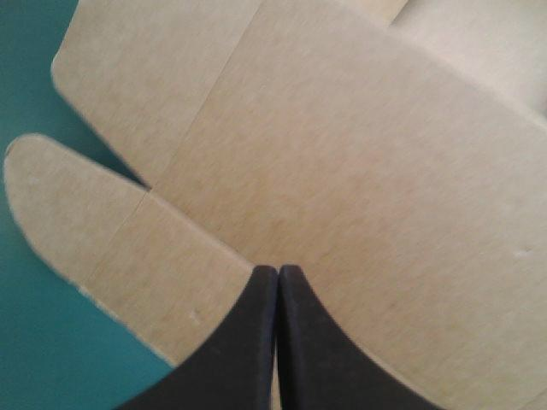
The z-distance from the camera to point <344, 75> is 240 mm.
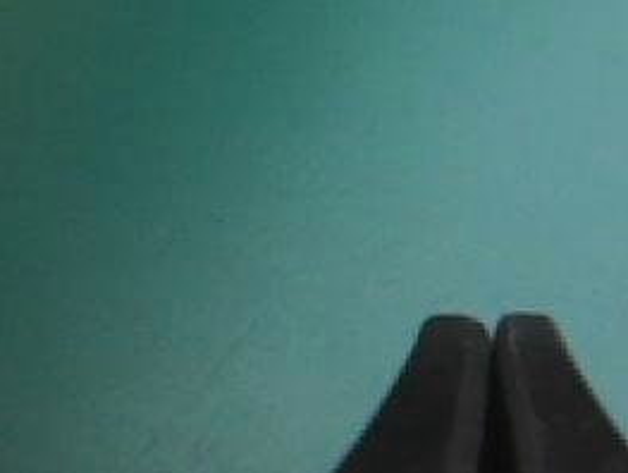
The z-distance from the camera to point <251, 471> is 465 mm.
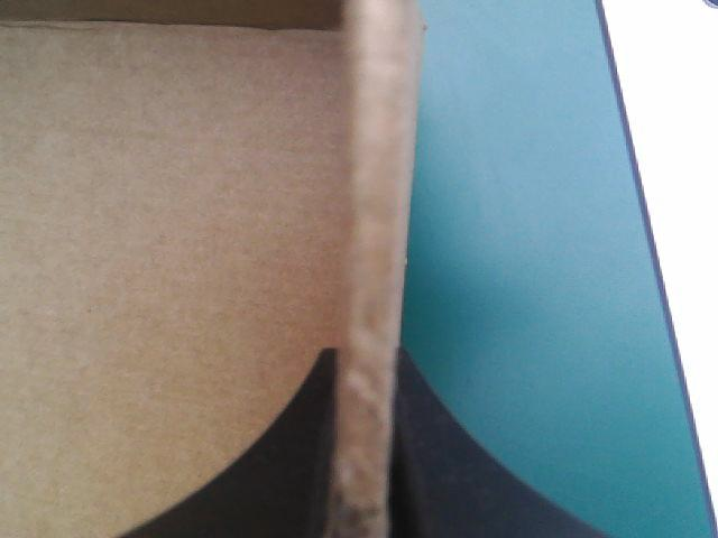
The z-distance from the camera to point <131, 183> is 175 mm.
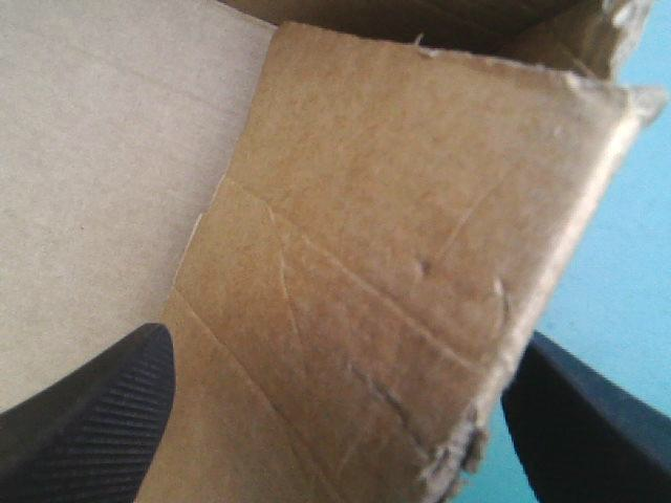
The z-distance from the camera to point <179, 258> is 185 mm.
